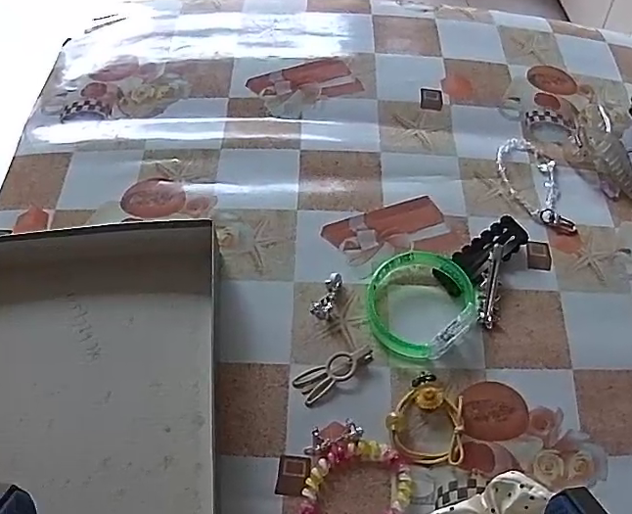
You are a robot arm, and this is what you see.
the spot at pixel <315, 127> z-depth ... 510 millimetres
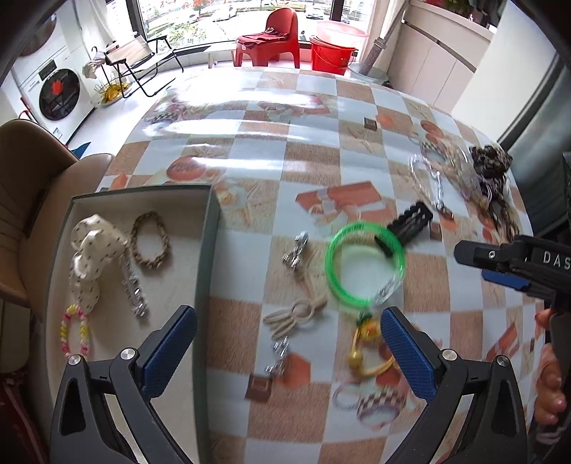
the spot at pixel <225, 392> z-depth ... 150 millimetres
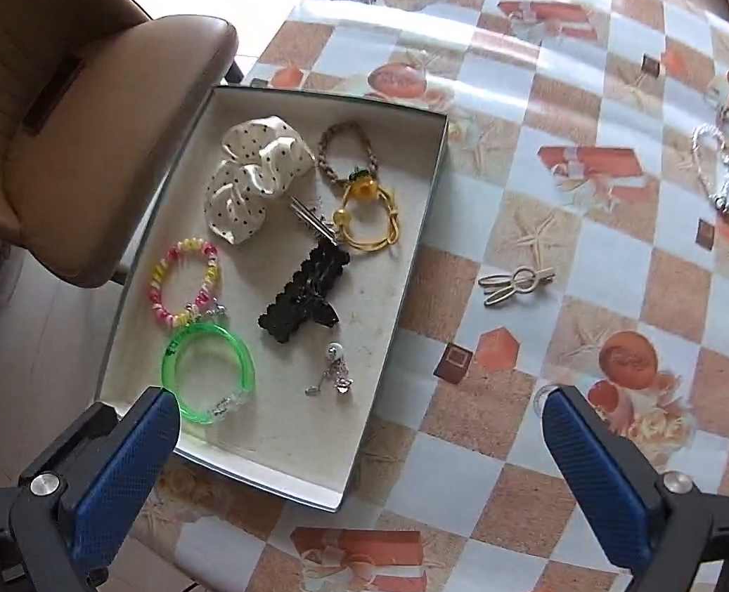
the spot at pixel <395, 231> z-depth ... 312 millimetres
